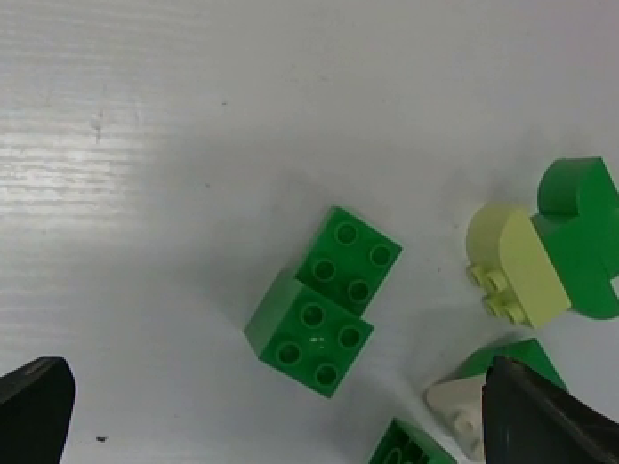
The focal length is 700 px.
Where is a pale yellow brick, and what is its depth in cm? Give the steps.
Location: (504, 262)
Opposite edges: (482, 209), (538, 326)
Span in pixels = √((538 - 482)² + (326 - 209)²) = 130 px
True span ≈ 5.4 cm
Depth = focal length × true span / span in pixels = 700 × 5.4 / 130 = 29.1 cm
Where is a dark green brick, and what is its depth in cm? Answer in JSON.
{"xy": [587, 235], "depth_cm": 28.1}
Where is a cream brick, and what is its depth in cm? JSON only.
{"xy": [458, 415], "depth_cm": 28.9}
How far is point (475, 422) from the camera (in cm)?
28.1
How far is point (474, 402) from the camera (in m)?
0.280
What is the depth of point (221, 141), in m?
0.281
